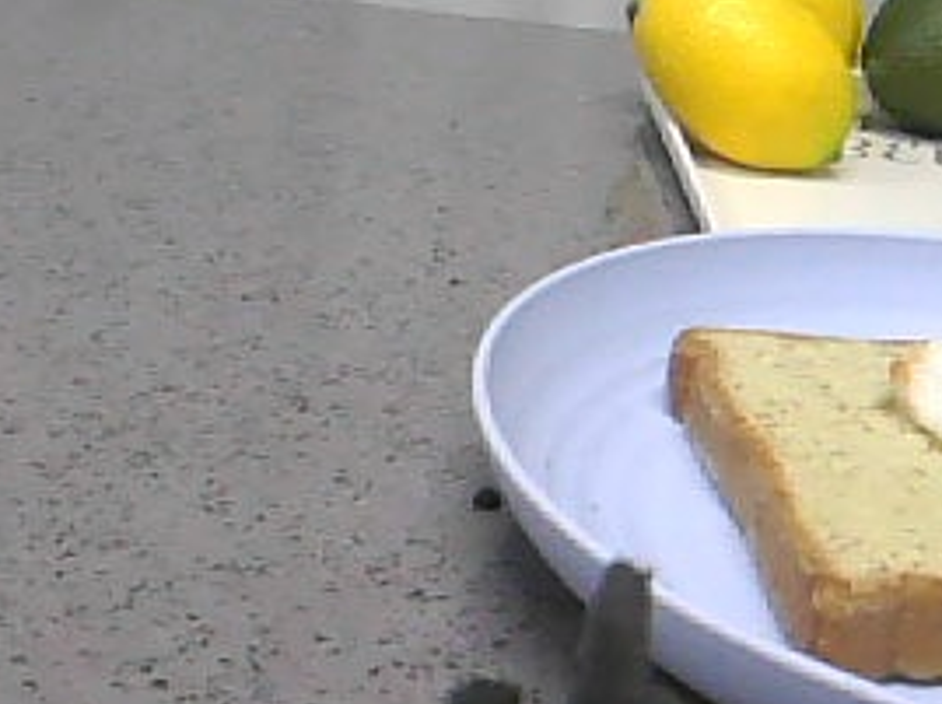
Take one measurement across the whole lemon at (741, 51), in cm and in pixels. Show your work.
Actual size ≈ 7.2 cm
Opposite edges: (634, 37), (849, 67)
Apparent size = √((849 − 634)² + (67 − 37)²) = 217 px
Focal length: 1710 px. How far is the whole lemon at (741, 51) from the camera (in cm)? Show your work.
Depth = focal length × actual size / apparent size = 1710 × 7.2 / 217 = 56.7 cm
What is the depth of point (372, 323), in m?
0.416
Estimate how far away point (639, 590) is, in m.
0.120
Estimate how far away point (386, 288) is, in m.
0.438
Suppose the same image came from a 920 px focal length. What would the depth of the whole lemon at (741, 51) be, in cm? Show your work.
Depth = focal length × actual size / apparent size = 920 × 7.2 / 217 = 30.5 cm
